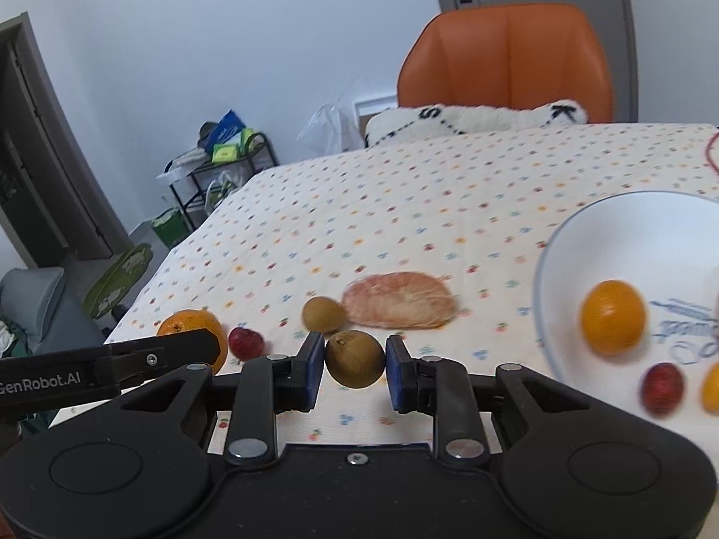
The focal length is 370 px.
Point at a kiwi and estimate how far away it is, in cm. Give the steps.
Position in the image: (353, 354)
Opposite edges: (354, 330), (354, 388)
Apparent size = 388 − 330 = 58 px
True size ≈ 2.0 cm
Distance = focal length × true size ÷ apparent size = 370 × 2.0 ÷ 58 = 12.8 cm
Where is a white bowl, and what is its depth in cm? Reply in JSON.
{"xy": [672, 245], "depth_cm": 18.5}
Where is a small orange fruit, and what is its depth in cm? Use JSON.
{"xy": [612, 312], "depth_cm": 14.6}
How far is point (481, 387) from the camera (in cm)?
8.9
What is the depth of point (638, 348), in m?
0.154
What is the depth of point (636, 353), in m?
0.153
